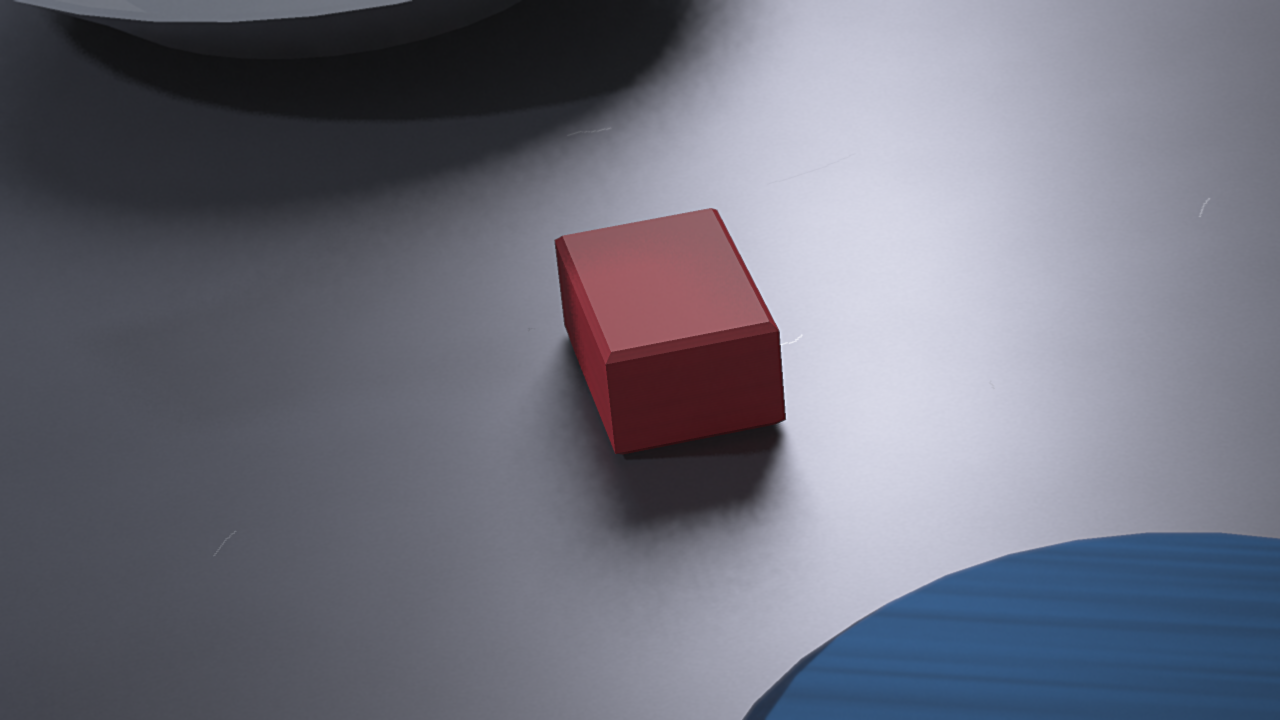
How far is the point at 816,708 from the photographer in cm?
23.6

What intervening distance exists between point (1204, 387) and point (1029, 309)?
0.115 feet

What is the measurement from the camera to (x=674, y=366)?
45.9cm

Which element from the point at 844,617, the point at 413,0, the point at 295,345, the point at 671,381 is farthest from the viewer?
the point at 413,0

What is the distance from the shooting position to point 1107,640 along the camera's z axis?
240 mm

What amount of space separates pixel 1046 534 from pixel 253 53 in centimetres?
21.2

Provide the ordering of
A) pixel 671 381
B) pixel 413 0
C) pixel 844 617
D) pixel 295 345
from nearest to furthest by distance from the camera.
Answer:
pixel 844 617
pixel 671 381
pixel 295 345
pixel 413 0

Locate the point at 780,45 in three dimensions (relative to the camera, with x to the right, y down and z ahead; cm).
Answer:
(2.6, -5.8, 57.6)

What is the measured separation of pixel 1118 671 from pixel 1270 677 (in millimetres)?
11

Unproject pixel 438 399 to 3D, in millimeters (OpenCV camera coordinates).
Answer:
(-31, 6, 483)

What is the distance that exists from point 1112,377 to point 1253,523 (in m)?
0.043

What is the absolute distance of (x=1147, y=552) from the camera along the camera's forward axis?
0.819ft

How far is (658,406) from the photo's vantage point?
461mm

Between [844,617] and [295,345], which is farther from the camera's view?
[295,345]

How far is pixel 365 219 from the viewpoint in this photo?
53.4 cm

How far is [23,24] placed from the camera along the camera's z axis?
2.010 feet

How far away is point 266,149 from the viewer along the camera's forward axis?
1.834 feet

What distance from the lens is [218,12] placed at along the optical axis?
600 mm

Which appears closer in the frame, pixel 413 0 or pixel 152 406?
pixel 152 406

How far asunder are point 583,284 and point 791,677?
236mm

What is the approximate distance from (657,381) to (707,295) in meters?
0.017

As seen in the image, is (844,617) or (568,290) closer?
(844,617)

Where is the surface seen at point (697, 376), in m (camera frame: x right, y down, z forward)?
(0.008, 0.002, 0.460)
